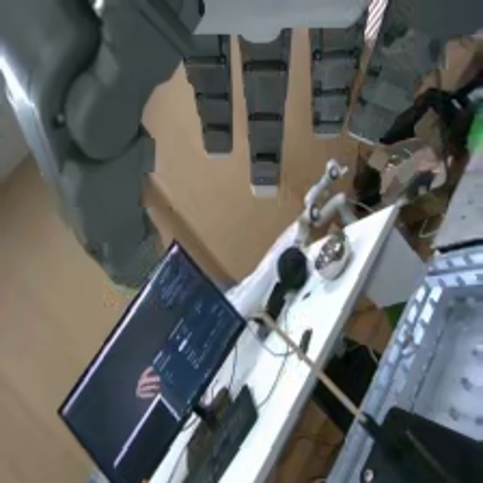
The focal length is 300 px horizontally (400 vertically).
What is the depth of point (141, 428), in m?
0.927
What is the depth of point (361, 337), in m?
1.841
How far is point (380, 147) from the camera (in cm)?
266.1
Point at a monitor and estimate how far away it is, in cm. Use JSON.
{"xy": [180, 326], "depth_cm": 97.6}
